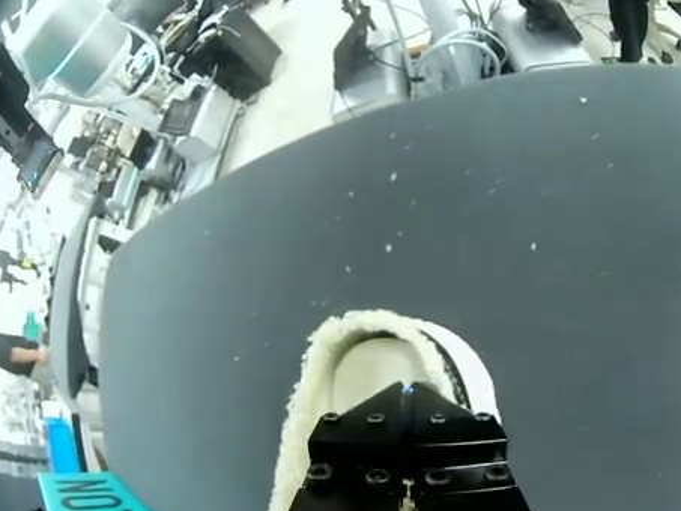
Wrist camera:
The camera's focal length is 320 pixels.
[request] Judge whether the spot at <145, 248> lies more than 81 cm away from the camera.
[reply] No
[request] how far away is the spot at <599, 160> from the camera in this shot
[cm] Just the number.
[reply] 11.7
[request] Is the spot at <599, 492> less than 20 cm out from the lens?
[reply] Yes
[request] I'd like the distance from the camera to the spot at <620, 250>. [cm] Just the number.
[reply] 10.2
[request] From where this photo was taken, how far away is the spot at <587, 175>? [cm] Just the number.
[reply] 11.9
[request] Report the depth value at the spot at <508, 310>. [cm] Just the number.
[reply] 12.4
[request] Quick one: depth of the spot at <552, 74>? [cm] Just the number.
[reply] 14.3
